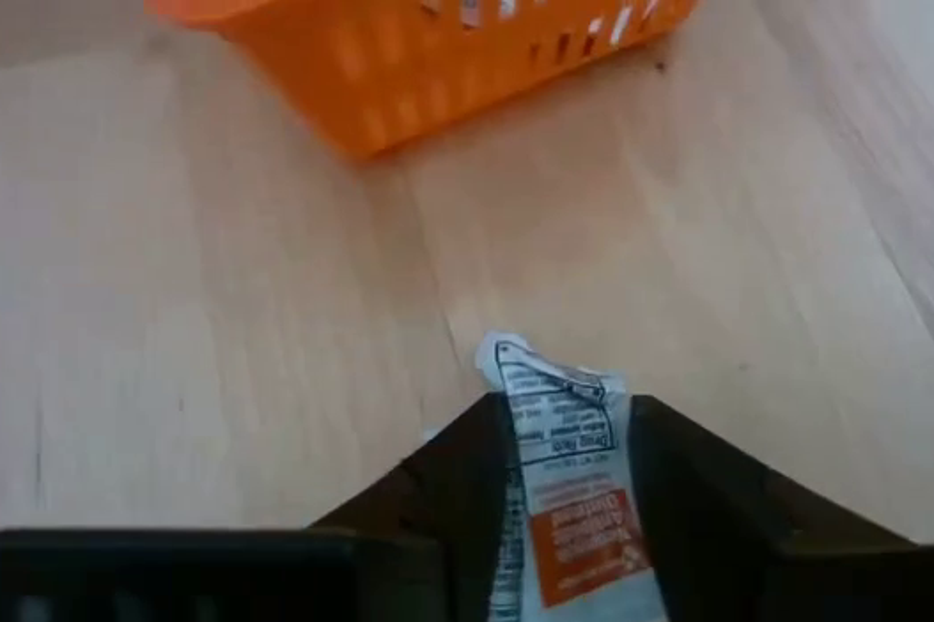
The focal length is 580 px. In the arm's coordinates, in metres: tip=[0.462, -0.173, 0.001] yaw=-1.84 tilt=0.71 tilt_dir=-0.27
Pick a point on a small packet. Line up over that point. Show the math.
Small packet: pixel (557, 505)
Spot straight below the gripper: (570, 425)
Gap right in the image ≈ -0.003 m
Gap up in the image ≈ -0.014 m
Image right, in the arm's axes = (cos(yaw), sin(yaw)) = (cos(-1.84), sin(-1.84)) = (-0.266, -0.964)
Image up, in the arm's axes = (-sin(yaw), cos(yaw)) = (0.964, -0.266)
Move = gap right × image right + gap up × image up = -0.003 × (-0.266, -0.964) + (-0.014) × (0.964, -0.266) = (-0.013, 0.007) m
Target = tip + move = (0.462, -0.173) + (-0.013, 0.007) = (0.449, -0.166) m
Length of the move = √((-0.013)² + 0.007²) = 0.015 m
Lined up to begin with (within 0.02 m)? 0.015 < 0.02, so yes
